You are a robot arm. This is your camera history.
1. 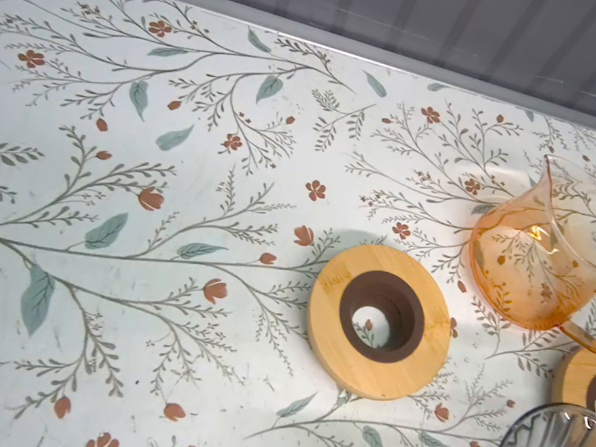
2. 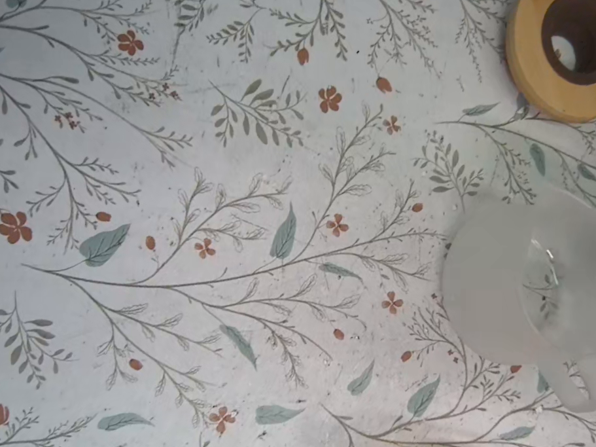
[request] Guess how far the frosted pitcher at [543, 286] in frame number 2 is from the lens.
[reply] 30.0 centimetres
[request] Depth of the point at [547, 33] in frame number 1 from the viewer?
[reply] 43.5 centimetres
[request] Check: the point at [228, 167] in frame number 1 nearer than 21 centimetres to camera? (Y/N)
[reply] N
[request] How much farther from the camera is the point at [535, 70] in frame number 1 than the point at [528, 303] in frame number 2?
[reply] 17.3 centimetres
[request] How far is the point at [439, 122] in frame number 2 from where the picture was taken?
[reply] 31.3 centimetres
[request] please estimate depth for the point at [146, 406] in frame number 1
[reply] 25.7 centimetres
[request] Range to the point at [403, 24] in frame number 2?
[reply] 32.0 centimetres
